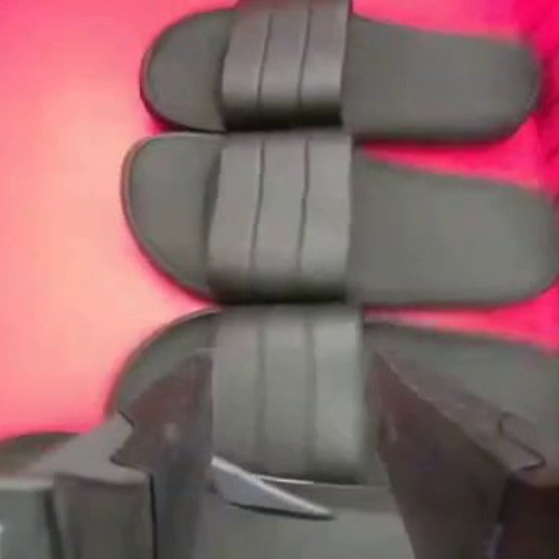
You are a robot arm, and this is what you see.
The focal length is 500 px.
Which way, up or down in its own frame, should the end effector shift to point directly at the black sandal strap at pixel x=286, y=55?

In the end effector's frame, the vertical direction toward the black sandal strap at pixel x=286, y=55 is up.

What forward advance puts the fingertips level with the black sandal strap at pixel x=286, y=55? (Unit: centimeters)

The approach-axis offset between the TCP and the black sandal strap at pixel x=286, y=55 is 22.0 centimeters.

